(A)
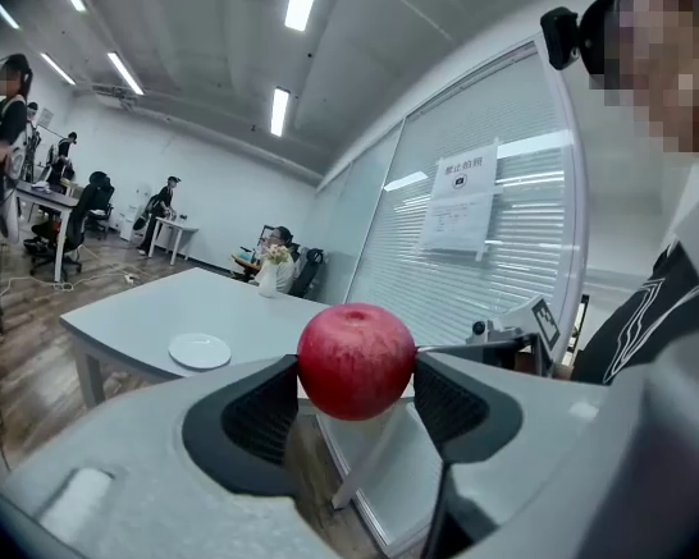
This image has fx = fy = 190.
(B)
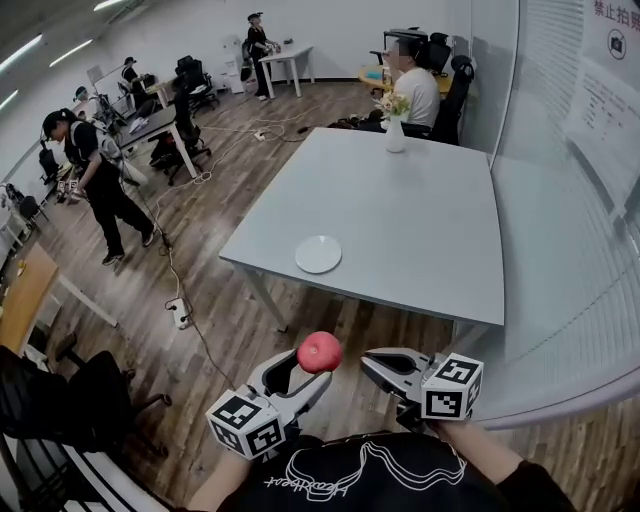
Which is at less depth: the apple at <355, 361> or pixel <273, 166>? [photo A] That's the apple at <355, 361>.
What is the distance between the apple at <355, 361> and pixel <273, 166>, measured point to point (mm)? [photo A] I get 5132 mm.
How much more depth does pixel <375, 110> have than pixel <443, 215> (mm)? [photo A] Approximately 1441 mm.
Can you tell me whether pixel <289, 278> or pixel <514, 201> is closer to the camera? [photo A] Pixel <514, 201> sits closer.
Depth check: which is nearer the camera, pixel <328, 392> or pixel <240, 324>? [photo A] Pixel <328, 392>.
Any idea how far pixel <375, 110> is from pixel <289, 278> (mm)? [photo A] Roughly 2617 mm.
